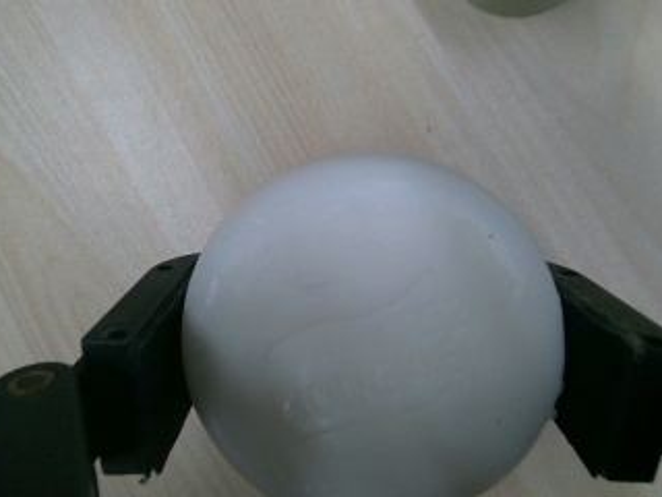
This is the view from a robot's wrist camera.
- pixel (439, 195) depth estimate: 7.2 cm
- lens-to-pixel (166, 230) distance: 13.3 cm
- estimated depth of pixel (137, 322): 6.9 cm
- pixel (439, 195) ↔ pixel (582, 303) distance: 3.2 cm
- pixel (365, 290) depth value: 6.8 cm
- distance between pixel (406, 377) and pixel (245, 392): 2.5 cm
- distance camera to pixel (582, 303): 7.8 cm
